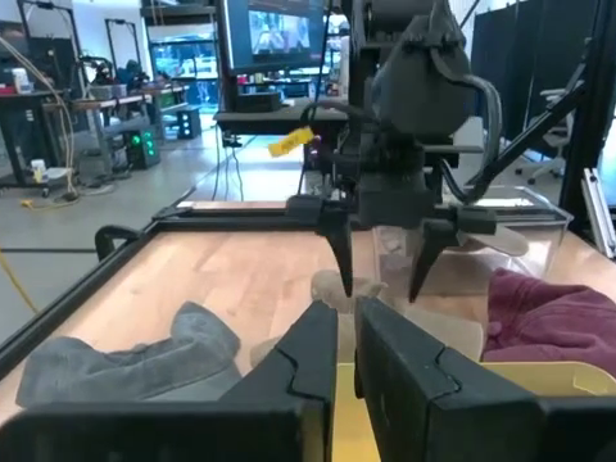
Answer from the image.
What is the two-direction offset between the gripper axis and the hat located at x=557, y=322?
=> 218 mm to the right, 144 mm down
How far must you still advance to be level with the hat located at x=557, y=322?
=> 225 mm
